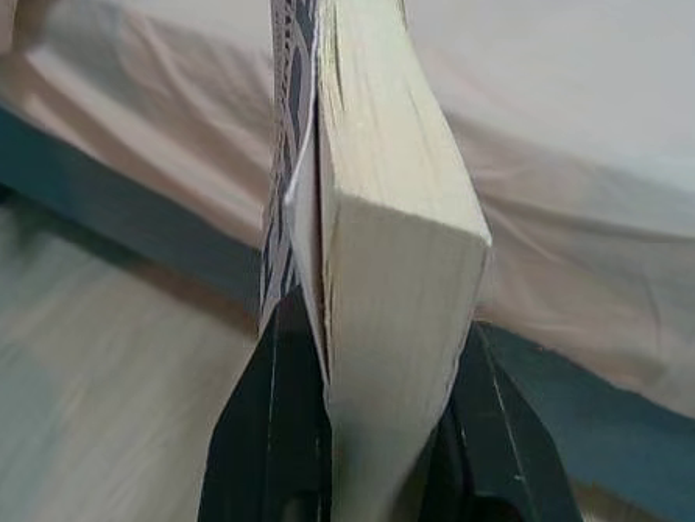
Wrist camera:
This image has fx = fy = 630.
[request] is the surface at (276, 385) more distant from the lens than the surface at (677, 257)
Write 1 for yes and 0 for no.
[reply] 0
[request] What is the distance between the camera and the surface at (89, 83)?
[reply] ~53.4 centimeters
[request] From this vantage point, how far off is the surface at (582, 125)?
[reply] ~41.9 centimeters
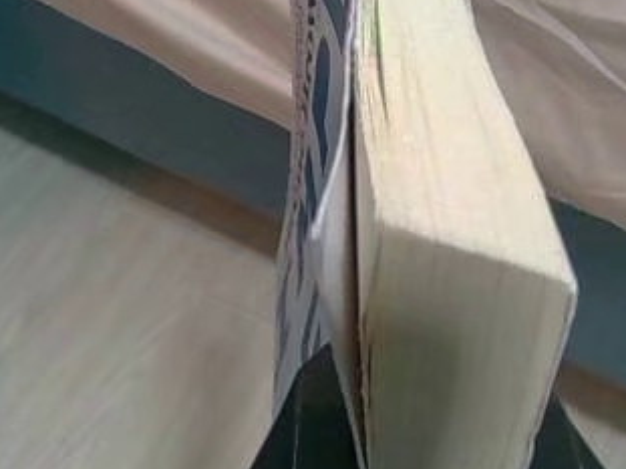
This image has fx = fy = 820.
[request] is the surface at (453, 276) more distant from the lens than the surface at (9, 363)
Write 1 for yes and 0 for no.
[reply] 0
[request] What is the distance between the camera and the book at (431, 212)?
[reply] ~6.5 centimeters
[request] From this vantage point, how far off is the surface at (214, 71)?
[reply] ~52.8 centimeters
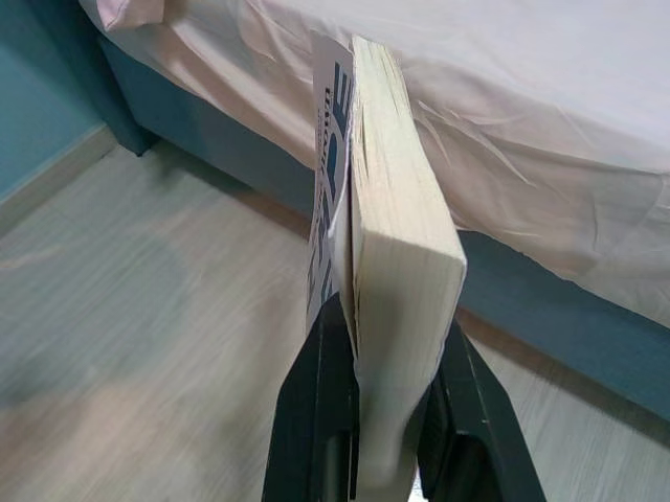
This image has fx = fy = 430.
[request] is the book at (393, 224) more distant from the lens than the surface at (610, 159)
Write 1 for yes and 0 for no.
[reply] 0
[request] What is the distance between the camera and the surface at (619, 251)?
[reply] ~40.0 centimeters
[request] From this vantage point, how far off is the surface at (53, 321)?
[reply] ~77.2 centimeters
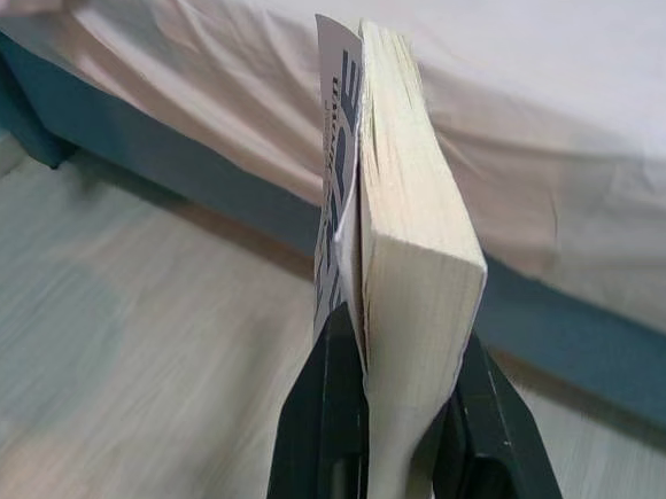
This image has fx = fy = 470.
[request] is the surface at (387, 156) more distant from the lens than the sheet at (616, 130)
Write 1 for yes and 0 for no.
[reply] 0
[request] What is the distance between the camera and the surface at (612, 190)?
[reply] ~36.6 centimeters
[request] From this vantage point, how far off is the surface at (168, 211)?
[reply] ~88.8 centimeters
